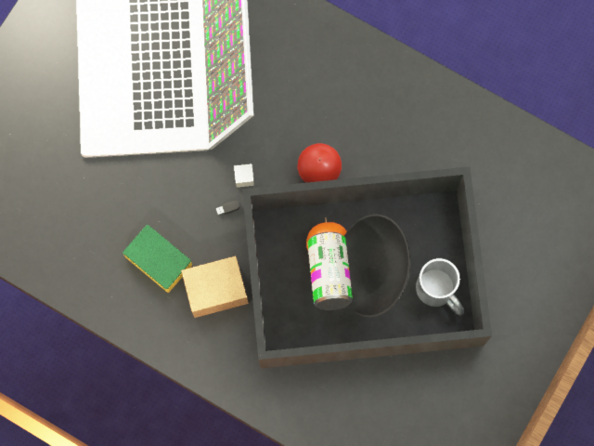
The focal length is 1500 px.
Give me the range from the camera to the mug seen at 439,284. In meters, please. Format: JSON -> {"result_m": 2.70}
Give me the range from the camera to the spot at 128,321. In meters, please. Format: JSON -> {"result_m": 2.69}
Give me the range from the camera to the laptop seen at 161,74. In meters, please. Format: JSON -> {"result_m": 2.78}
Give me the range from the camera to the bowl seen at 377,264. In meters, please. Format: JSON -> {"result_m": 2.61}
Give me the range from the camera to the sponge seen at 157,258. In meters, please. Format: JSON -> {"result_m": 2.68}
Give me the range from the camera to the spot at 439,32. In meters, please. Format: JSON -> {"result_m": 3.68}
Range to the spot at 341,236 in meters? Format: JSON -> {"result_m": 2.59}
How far is the spot at 129,155 from where the picture was taken in meters? Format: JSON -> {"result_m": 2.76}
